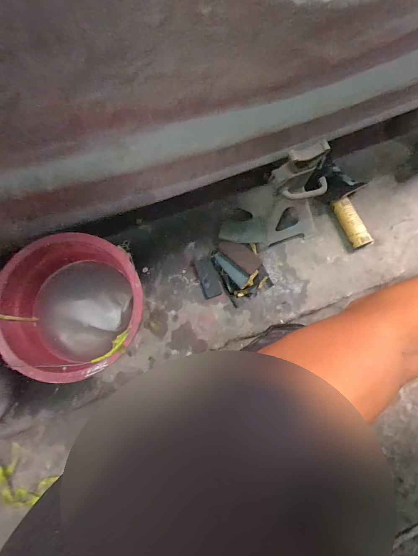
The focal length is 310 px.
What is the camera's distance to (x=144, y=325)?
0.777 meters

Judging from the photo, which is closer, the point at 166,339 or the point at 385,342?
the point at 385,342

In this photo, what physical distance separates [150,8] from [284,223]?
57.8cm

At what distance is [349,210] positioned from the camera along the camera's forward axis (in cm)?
84.6

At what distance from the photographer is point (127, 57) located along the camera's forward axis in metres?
0.366

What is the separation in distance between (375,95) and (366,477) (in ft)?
2.981

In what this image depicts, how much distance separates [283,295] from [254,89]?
19.67 inches

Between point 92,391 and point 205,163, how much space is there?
0.597 m

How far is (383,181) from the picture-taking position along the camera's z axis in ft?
2.967

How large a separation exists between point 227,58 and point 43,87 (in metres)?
0.252

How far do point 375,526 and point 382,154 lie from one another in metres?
1.018

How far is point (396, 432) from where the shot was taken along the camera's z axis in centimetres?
81.2

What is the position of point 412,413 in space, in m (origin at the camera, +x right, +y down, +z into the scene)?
(0.545, 0.363, 0.826)

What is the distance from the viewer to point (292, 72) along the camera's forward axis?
1.591 feet

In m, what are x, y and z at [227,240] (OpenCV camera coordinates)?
(0.050, -0.102, 0.828)

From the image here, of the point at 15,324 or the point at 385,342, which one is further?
the point at 15,324

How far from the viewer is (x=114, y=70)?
1.224 feet

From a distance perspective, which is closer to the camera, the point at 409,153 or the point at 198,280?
the point at 198,280

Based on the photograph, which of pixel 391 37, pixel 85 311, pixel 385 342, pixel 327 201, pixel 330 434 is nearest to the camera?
pixel 385 342

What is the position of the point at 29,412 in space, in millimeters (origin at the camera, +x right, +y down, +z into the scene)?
(-408, 307, 705)

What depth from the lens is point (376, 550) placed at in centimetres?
75.6

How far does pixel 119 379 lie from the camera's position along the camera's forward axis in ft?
2.520

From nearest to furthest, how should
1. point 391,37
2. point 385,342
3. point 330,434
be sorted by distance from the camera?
point 385,342 < point 391,37 < point 330,434
